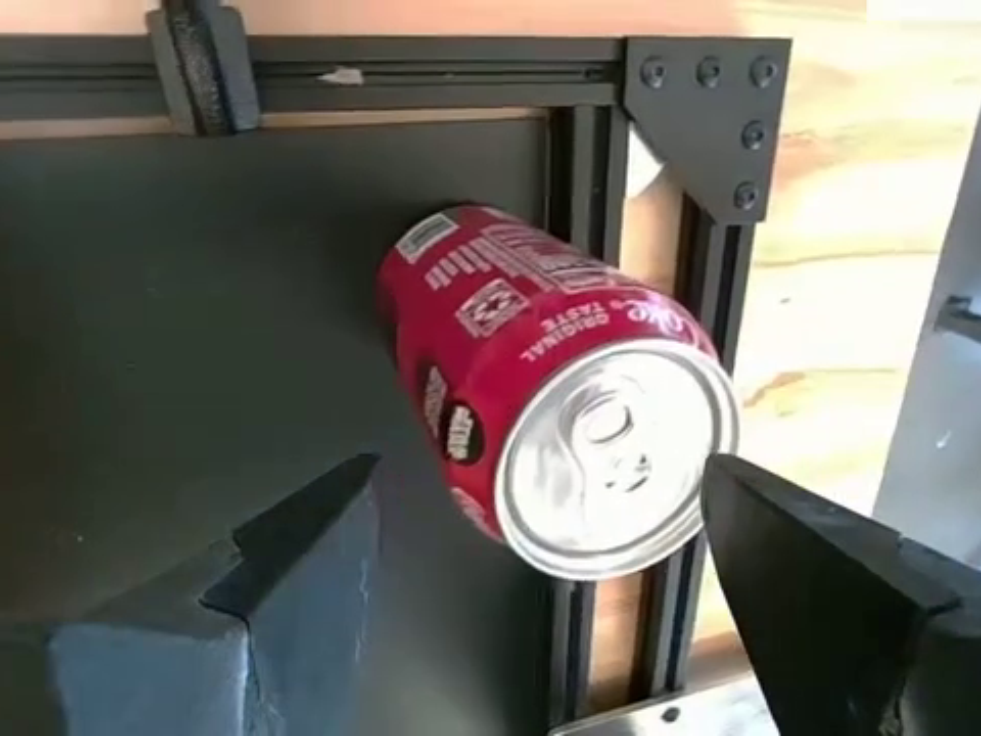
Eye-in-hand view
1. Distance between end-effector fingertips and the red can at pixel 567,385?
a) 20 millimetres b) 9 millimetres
a
